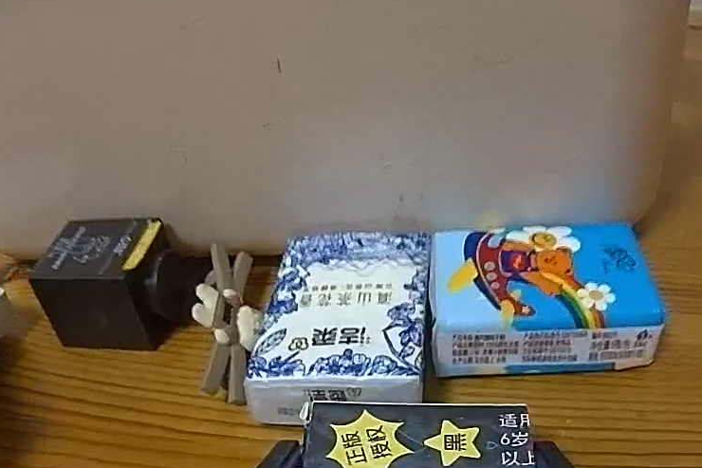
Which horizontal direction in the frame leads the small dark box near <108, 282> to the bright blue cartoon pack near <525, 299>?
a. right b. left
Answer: a
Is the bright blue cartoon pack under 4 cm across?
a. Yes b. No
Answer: b
